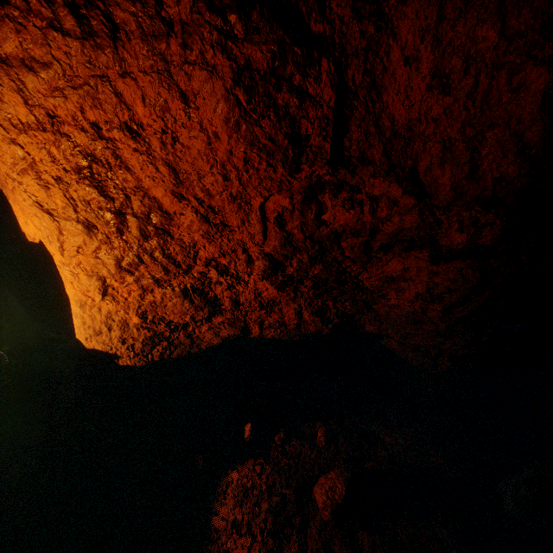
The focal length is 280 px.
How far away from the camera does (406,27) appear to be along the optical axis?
1.11 m

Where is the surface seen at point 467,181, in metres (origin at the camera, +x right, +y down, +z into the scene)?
(0.90, -0.45, 1.31)

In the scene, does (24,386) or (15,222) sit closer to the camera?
(24,386)

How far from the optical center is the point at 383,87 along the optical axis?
49.9 inches

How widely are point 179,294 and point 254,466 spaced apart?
1570 mm

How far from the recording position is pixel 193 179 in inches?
68.9

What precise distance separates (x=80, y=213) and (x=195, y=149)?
107 centimetres

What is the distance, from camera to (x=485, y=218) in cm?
138

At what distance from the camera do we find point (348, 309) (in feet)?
7.93

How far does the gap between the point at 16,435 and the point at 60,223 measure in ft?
6.15

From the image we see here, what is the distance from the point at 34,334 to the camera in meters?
3.04

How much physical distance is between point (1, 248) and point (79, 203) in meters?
1.99

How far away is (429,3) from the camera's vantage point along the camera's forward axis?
3.43 feet

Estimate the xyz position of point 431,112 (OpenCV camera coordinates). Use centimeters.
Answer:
(71, -74, 126)

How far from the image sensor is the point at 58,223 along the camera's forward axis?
2.07 meters

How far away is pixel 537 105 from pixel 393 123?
0.53 m

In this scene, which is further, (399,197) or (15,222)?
(15,222)

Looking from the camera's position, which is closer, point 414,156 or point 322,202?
point 414,156

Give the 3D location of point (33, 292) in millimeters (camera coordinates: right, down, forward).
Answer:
(-2904, 191, 3301)

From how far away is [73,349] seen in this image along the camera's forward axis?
124 inches

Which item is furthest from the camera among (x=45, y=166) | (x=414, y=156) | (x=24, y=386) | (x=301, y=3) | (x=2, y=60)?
(x=24, y=386)

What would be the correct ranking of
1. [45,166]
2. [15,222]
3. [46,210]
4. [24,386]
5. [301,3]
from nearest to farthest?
[301,3]
[45,166]
[46,210]
[24,386]
[15,222]

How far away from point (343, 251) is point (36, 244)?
3.04 metres
